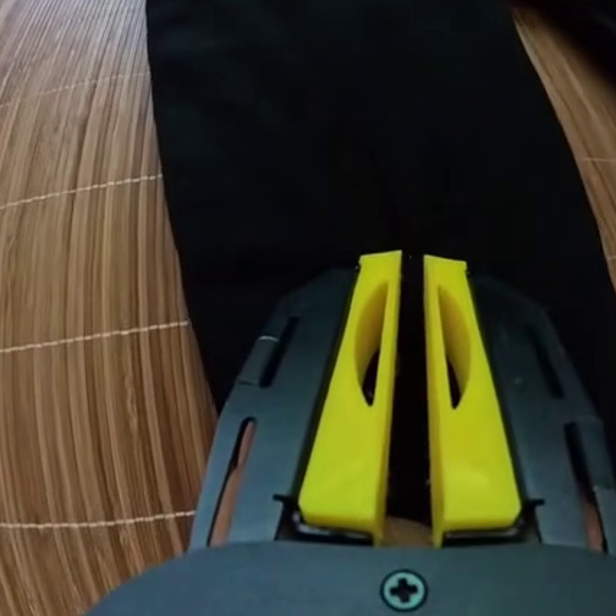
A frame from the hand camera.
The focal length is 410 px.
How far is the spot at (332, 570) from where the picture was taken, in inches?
2.1 inches

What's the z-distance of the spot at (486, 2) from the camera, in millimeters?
235 millimeters

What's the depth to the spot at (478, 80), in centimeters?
21.1 centimeters

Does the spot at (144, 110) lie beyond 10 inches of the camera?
no

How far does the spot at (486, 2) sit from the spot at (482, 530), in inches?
13.4 inches

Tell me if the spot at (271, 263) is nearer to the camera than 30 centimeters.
yes

